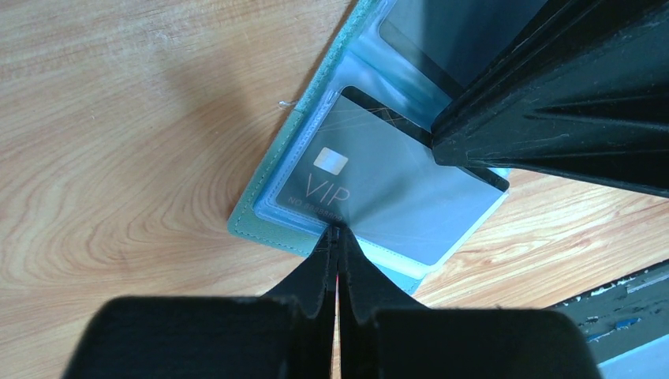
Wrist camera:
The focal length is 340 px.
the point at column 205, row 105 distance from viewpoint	11 cm
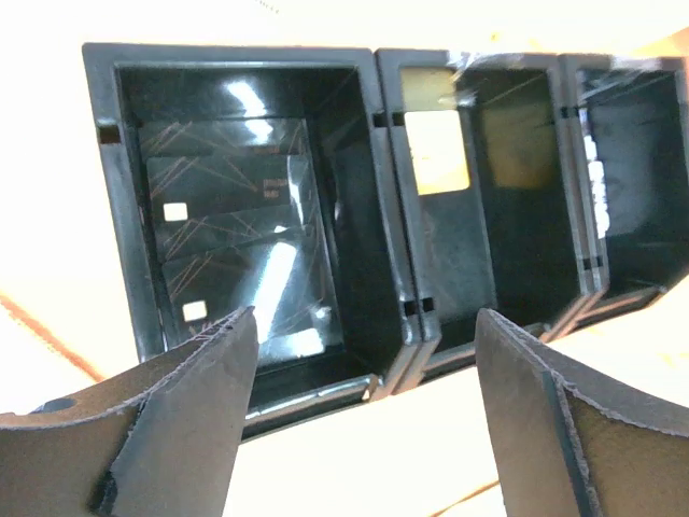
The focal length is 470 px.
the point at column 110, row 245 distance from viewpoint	24 cm
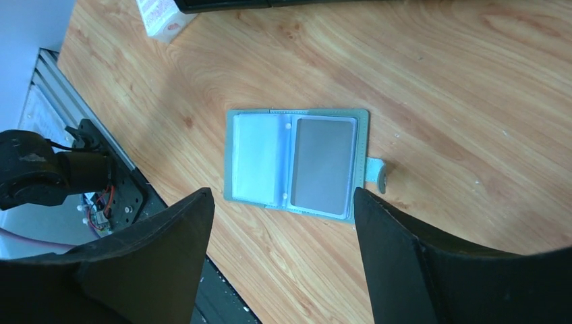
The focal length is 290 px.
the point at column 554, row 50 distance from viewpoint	19 cm
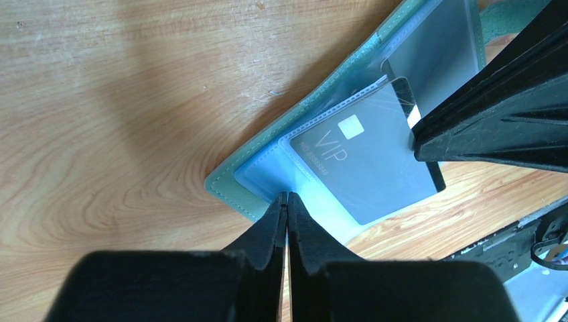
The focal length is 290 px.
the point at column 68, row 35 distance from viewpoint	9 cm
